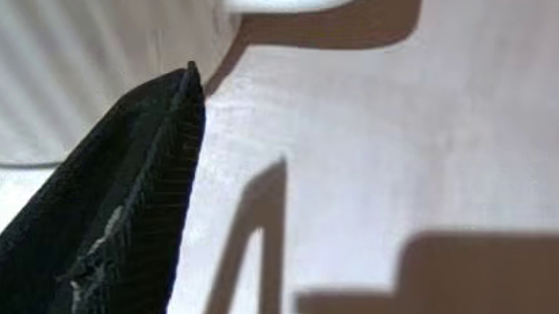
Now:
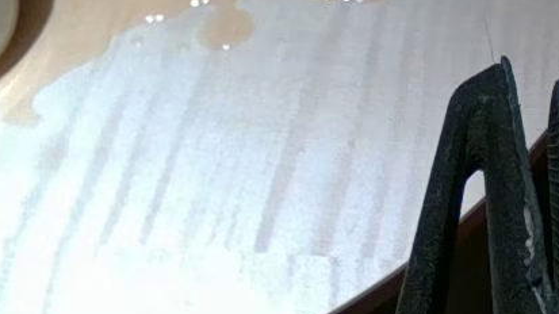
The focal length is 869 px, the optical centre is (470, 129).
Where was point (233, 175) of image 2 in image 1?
out of view
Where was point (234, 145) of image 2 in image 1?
out of view
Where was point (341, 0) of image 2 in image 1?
out of view
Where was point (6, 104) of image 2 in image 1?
out of view
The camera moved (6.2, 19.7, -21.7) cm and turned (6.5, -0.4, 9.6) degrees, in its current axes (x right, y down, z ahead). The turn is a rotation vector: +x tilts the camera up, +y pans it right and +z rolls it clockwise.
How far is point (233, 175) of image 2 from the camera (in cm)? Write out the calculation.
Same point in image 1: out of view, so can't triangulate
Depth ≈ 30.2 cm
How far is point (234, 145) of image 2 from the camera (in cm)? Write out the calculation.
Same point in image 1: out of view, so can't triangulate
Depth ≈ 30.8 cm
